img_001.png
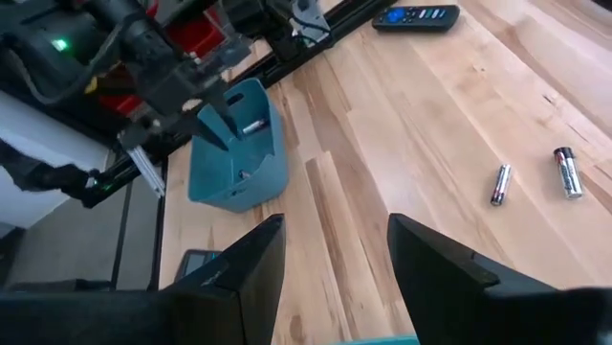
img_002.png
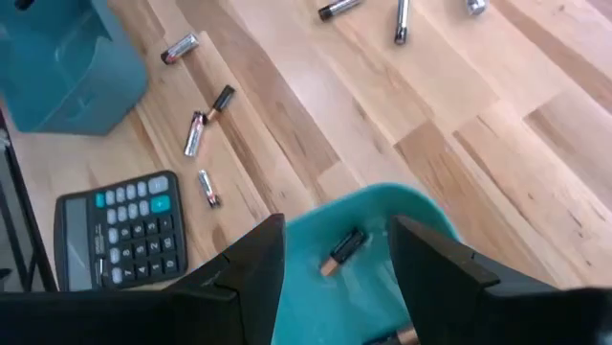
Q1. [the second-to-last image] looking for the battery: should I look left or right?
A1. right

